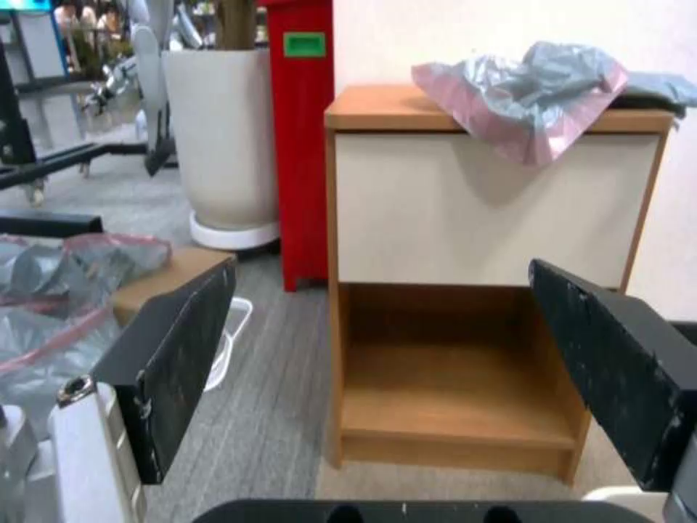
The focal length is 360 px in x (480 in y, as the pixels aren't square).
**Which one is closer to the lens, the point at [221, 226] or the point at [310, 441], in this image?**
point at [310, 441]

**How far from the camera would you say the point at [69, 359] is, in cm? Just the number.**
66.6

**What's nearer the camera in this picture, the point at [59, 306] or the point at [504, 357]?**
point at [504, 357]

**Compute the depth of the point at [395, 366] in camera coordinates. [cm] Just the number.**
68.5

**From the point at [257, 55], how far is the point at [59, 306], in cm? Just the number.**
68.5

**I'd like the distance from the camera to the point at [257, 55]. [cm] Just the number.**
96.4

